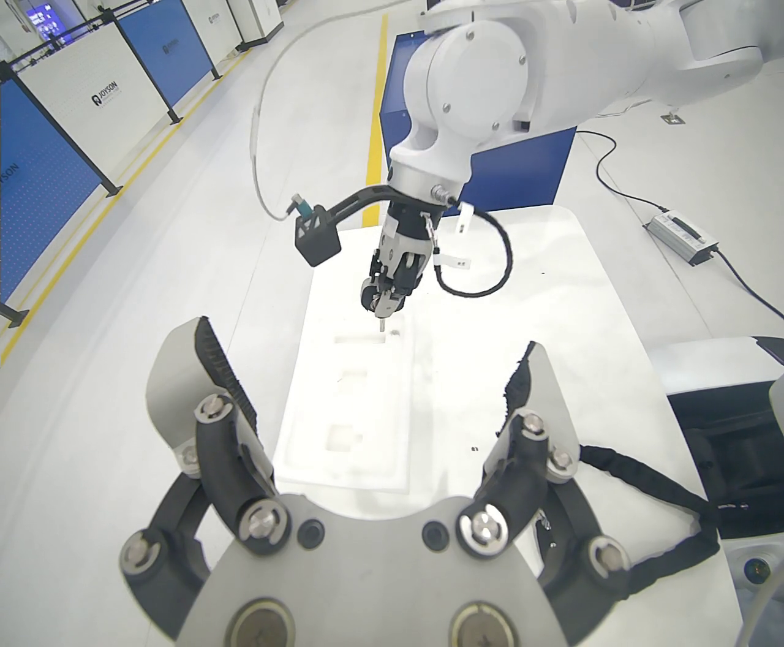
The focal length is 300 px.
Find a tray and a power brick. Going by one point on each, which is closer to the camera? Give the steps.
Tray: pixel (319, 393), depth: about 48.3 cm
Power brick: pixel (683, 236), depth: about 114.6 cm
Compare the depths: 48.3 < 114.6
Closer to the camera: tray
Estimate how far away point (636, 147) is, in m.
1.597
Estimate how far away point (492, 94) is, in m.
0.210
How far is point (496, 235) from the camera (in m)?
0.637
